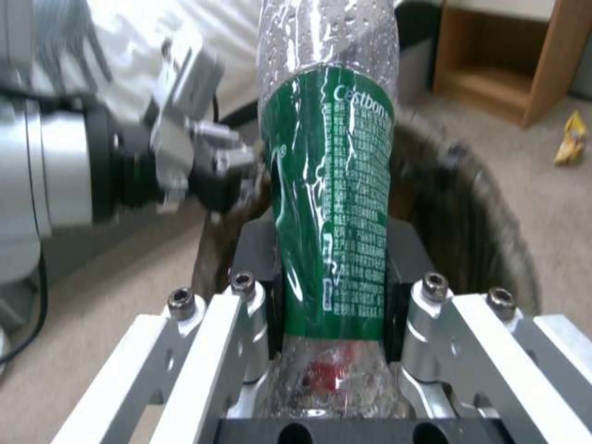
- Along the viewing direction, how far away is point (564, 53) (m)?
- Depth: 0.982 m.
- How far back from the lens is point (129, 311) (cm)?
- Close to 77.0 cm.
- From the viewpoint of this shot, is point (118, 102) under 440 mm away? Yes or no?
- No
